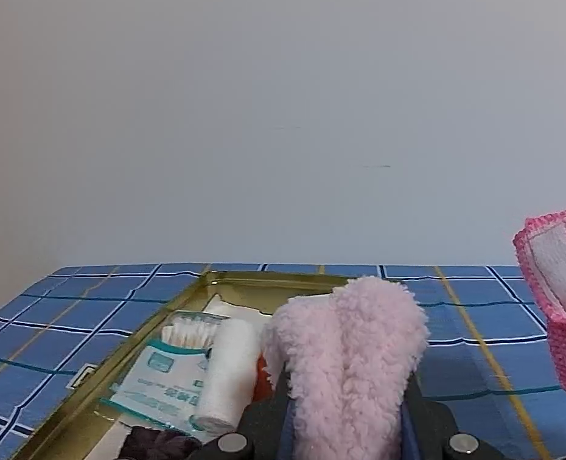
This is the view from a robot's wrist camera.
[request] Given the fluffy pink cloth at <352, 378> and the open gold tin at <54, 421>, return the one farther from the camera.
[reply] the open gold tin
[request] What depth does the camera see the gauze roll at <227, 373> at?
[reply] approx. 8.3 inches
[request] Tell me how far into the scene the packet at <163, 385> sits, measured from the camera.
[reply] approx. 8.5 inches
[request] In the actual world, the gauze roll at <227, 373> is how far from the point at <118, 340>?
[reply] approx. 7.5 inches
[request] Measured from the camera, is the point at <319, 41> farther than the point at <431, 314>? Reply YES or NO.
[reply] YES
